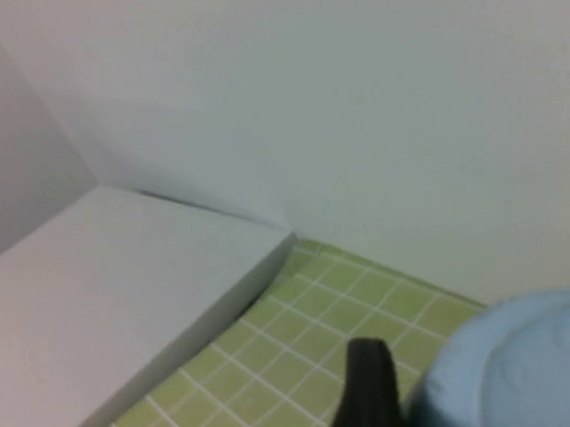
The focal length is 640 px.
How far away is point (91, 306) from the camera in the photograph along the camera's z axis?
2.678 ft

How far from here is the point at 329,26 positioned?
1.547 ft

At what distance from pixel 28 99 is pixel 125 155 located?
207mm

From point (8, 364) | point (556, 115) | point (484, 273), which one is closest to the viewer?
point (556, 115)

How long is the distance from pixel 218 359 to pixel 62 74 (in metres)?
0.493

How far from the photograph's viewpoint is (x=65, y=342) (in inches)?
30.44

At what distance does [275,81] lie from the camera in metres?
0.571

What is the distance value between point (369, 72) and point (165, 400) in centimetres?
39.3

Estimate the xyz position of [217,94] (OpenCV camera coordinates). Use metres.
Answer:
(-0.069, -0.122, 0.661)

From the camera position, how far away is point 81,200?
1.129m

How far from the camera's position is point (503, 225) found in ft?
1.608

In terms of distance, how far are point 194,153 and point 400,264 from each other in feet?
0.997

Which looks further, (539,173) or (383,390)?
(539,173)

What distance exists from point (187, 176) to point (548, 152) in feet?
1.800

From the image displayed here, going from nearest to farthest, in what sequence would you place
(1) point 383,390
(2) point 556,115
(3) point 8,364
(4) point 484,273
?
(1) point 383,390 → (2) point 556,115 → (4) point 484,273 → (3) point 8,364

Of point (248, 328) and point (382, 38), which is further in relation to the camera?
point (248, 328)

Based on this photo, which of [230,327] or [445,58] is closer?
[445,58]

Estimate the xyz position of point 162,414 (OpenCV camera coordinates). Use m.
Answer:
(-0.120, 0.199, 0.645)

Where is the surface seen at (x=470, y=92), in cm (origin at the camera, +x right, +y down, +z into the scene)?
(12.1, -8.0, 42.2)

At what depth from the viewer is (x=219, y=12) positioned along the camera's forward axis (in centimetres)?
55.6

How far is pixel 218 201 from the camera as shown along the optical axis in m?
0.857

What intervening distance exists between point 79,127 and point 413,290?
0.646 m

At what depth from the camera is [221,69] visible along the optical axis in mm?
621
